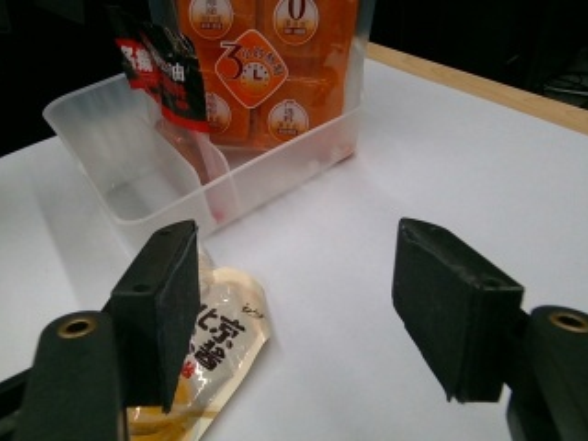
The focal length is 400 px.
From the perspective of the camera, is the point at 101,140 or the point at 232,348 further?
the point at 101,140

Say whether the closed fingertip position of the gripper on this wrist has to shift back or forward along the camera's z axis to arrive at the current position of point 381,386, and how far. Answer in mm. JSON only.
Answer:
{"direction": "forward", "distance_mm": 103}

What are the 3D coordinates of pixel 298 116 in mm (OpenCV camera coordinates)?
(3, -88, 339)

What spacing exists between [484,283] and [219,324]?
0.193 m

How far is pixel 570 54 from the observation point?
172.8cm

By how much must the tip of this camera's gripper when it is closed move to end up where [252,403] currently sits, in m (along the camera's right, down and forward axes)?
(-0.023, 0.092, 0.100)

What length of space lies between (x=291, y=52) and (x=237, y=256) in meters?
0.166

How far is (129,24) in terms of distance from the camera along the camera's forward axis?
0.879ft

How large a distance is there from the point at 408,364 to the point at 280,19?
0.258 metres

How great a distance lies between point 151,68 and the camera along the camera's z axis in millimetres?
279

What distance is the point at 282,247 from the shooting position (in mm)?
294

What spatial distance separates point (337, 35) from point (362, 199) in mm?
128

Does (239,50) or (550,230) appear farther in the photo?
(239,50)

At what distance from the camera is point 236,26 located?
12.29 inches

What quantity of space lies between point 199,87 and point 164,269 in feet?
0.681

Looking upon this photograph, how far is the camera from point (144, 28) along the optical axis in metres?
0.253

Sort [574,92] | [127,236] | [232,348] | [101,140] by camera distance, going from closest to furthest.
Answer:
[232,348] < [127,236] < [101,140] < [574,92]

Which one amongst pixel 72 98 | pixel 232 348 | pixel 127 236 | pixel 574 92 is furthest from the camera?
pixel 574 92

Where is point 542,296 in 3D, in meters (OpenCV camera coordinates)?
(0.147, 0.045, 0.247)

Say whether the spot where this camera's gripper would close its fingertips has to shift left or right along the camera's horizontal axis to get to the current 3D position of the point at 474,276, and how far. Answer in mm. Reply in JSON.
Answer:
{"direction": "right", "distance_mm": 30}

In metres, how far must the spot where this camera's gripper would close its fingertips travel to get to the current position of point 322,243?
0.182

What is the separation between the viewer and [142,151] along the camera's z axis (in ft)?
1.204

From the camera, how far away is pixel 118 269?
0.960ft

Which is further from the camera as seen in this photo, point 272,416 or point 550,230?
point 550,230

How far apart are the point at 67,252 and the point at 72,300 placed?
2.10 inches

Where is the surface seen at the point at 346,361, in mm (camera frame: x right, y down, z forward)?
(29, 79, 228)

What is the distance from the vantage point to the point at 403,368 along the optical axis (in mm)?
222
